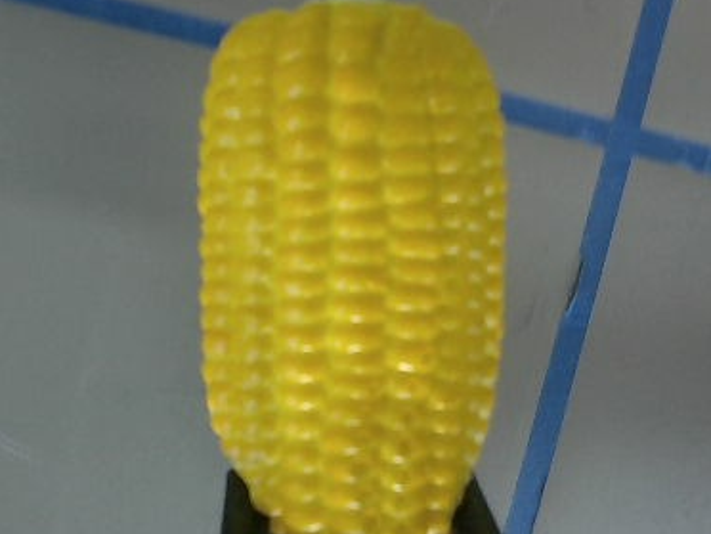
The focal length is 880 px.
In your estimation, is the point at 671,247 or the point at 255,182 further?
the point at 671,247

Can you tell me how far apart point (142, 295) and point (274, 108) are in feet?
0.603

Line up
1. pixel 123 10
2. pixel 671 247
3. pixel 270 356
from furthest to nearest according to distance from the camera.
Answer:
pixel 671 247, pixel 123 10, pixel 270 356

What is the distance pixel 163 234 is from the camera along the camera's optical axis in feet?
1.002

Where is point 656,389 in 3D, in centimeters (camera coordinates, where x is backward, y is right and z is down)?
(-32.2, 10.4, 4.2)

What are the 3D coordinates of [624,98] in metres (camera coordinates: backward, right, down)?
(-0.309, 0.092, -0.058)

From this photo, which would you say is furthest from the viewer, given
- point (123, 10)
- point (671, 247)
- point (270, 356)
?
point (671, 247)

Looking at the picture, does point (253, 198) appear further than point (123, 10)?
No

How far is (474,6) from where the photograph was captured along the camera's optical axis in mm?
303

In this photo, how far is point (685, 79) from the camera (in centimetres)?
31.0

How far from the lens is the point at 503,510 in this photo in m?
0.324

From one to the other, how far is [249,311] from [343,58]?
43mm

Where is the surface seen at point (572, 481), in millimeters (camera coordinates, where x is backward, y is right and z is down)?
(-324, 75, 75)

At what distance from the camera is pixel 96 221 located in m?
0.304

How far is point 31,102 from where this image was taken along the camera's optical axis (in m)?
0.297

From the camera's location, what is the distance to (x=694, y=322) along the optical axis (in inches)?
12.60

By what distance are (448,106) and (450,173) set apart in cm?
1.1

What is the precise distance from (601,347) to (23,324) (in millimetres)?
203

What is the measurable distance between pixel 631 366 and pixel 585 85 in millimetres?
99

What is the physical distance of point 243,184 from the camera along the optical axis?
0.140m

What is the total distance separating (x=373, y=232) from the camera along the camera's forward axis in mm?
135

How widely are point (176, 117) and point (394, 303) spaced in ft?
0.614
